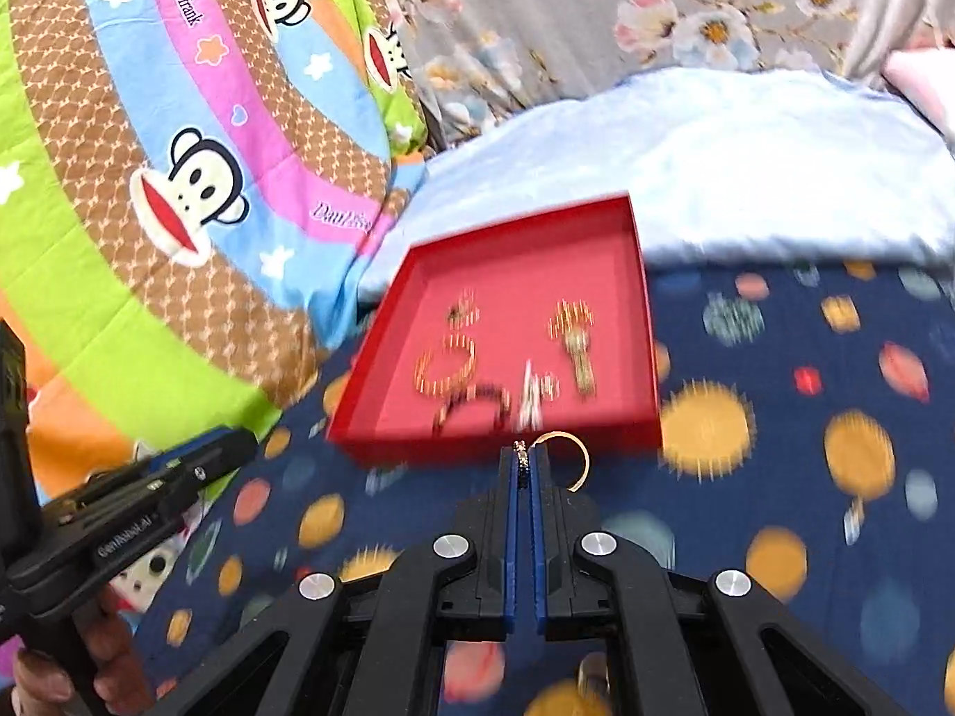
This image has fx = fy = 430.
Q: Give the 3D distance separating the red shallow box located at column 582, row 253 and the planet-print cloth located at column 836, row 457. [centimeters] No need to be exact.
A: 30 cm
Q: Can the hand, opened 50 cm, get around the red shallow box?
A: yes
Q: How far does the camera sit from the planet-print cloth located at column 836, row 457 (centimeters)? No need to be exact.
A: 21 cm
